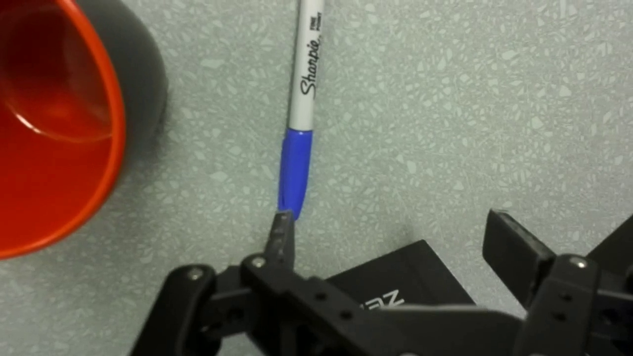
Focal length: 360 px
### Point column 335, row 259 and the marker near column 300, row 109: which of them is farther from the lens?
point column 335, row 259

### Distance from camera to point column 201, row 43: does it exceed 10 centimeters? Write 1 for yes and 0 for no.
1

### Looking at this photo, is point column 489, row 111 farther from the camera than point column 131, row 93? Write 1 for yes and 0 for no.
1

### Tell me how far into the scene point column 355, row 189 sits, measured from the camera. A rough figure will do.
about 20 centimeters

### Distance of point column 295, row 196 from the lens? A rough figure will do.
about 19 centimeters

